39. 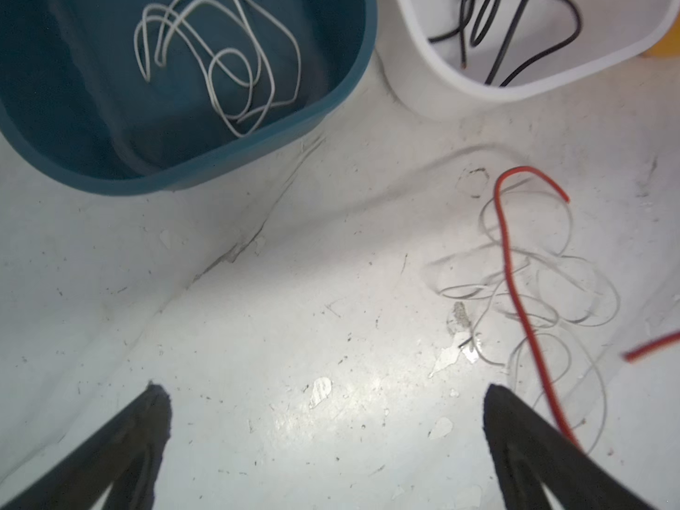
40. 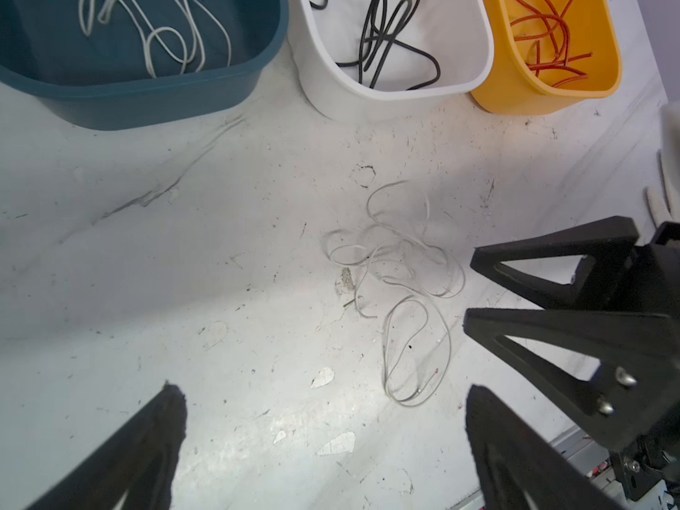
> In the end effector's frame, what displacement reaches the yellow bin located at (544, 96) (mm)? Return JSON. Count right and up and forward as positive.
{"right_mm": 200, "up_mm": 58, "forward_mm": 243}
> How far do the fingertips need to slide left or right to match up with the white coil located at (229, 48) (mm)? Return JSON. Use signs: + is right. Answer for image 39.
{"right_mm": -59}
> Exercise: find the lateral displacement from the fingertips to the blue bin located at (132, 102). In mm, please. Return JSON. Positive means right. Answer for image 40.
{"right_mm": -103}
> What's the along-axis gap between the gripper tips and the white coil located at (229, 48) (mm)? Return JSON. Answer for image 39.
{"result_mm": 158}
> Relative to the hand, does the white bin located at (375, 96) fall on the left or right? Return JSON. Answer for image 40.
{"result": "right"}
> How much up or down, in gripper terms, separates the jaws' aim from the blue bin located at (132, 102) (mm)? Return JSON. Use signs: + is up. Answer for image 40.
{"up_mm": 68}
